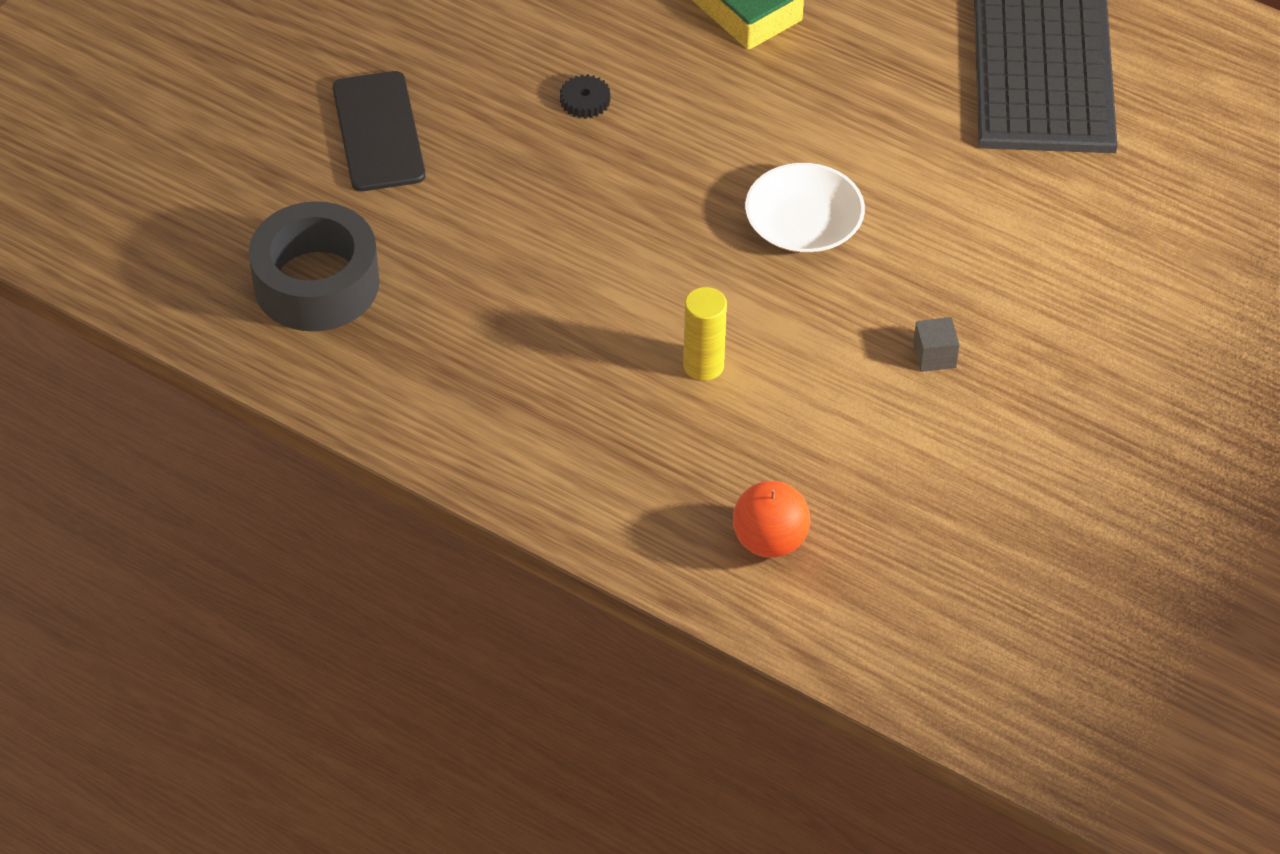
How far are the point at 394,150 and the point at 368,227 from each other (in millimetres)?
139

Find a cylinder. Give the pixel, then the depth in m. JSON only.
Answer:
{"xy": [704, 333], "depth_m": 2.621}

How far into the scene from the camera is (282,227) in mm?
2720

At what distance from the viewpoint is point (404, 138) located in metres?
2.84

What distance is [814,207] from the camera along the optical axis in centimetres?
279.7

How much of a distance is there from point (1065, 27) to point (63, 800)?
132.2cm

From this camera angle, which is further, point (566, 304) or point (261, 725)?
point (261, 725)

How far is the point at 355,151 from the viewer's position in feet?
9.29

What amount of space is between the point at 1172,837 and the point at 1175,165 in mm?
732

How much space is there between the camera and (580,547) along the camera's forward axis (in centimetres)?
256.1

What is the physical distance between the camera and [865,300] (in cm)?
273.3

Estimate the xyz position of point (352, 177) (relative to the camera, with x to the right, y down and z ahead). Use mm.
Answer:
(-269, -234, 2812)

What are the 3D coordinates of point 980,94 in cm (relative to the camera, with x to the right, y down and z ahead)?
(32.6, -31.8, 287.4)

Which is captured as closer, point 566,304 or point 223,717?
point 566,304

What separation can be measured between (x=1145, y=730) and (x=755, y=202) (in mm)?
643

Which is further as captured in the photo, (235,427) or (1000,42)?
(235,427)

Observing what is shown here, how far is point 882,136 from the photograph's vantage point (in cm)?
285.8

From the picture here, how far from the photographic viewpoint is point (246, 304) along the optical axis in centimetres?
272.6
